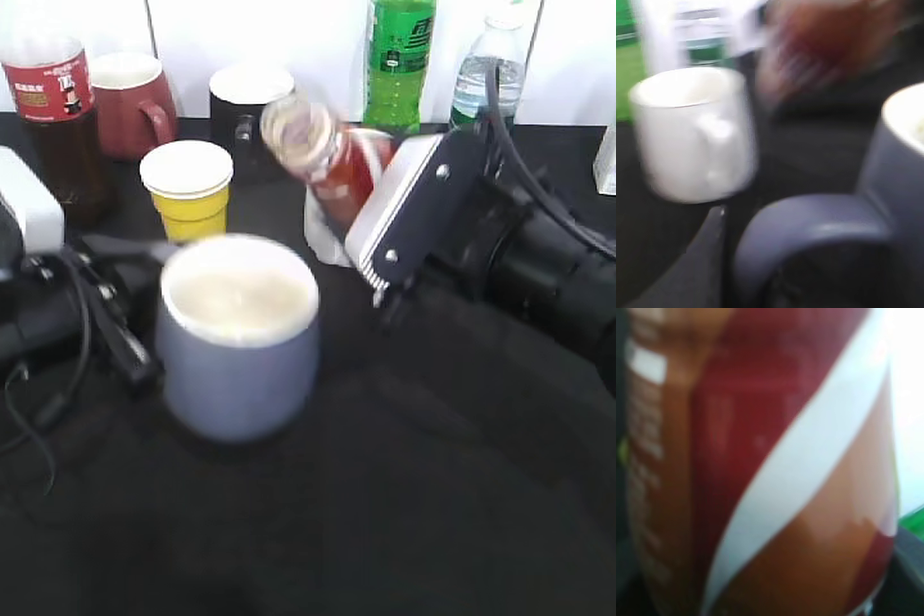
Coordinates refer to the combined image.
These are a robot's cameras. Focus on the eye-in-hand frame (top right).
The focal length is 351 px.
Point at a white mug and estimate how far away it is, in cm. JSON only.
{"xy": [694, 132], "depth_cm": 25.4}
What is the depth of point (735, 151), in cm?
26.2
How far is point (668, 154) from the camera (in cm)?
26.6
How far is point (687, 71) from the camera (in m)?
0.309
